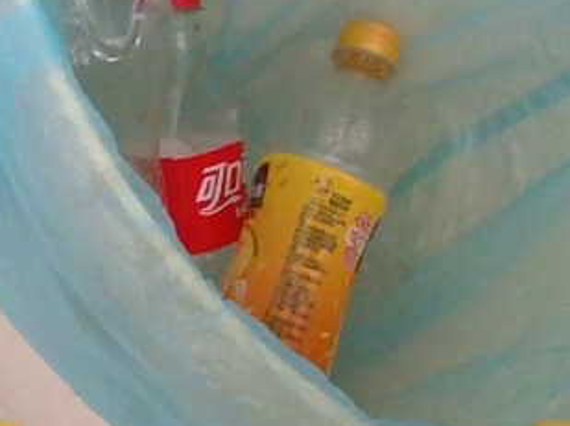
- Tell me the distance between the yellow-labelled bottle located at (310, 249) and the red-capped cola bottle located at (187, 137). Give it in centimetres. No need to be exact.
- roughly 7 cm
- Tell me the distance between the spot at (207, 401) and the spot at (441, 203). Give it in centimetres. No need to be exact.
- roughly 25 cm
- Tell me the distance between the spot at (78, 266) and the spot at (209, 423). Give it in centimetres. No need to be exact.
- roughly 3 cm
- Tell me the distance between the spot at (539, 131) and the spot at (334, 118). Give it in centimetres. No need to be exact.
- roughly 9 cm
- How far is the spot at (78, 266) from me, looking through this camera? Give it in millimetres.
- roughly 109 mm
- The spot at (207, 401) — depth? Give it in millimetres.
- roughly 111 mm
